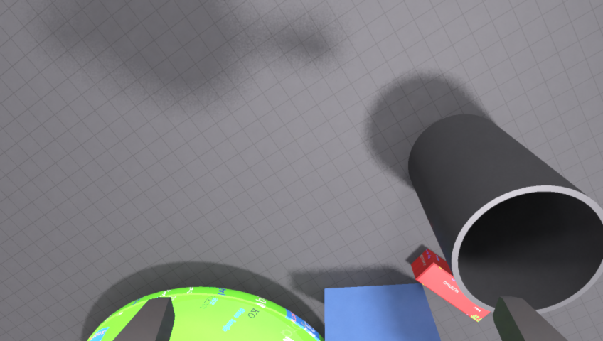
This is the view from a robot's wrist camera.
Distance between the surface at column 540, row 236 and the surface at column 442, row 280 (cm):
8cm
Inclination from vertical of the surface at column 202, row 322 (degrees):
90 deg
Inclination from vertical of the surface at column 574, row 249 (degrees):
0 deg
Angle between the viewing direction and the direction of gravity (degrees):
23 deg
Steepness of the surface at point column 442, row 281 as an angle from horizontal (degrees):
0 deg
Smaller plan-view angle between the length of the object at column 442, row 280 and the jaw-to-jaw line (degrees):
36 deg
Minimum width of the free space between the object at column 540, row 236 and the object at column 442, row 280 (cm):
3cm
